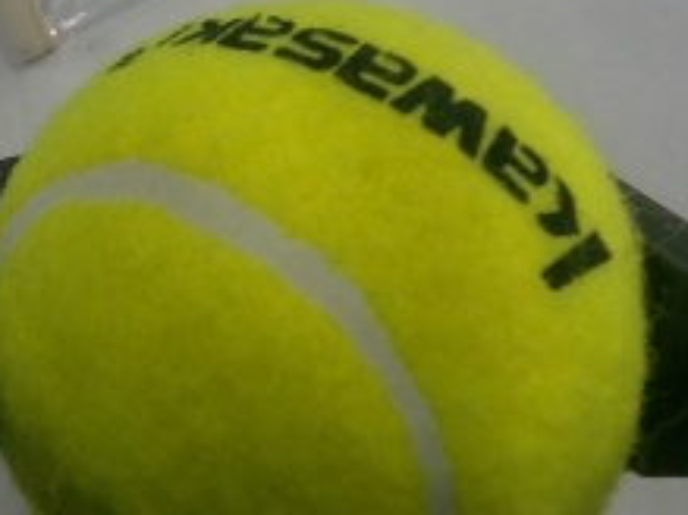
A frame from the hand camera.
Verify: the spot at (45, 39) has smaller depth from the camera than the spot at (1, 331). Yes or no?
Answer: no
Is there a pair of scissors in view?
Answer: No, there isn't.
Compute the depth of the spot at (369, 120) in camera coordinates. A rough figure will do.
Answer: 5 centimetres
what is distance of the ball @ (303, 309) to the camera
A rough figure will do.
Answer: 5 centimetres
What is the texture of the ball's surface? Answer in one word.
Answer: Fuzzy
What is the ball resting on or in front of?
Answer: A dark object on a pale grey surface
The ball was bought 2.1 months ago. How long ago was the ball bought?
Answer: The ball was bought 2.1 months ago.
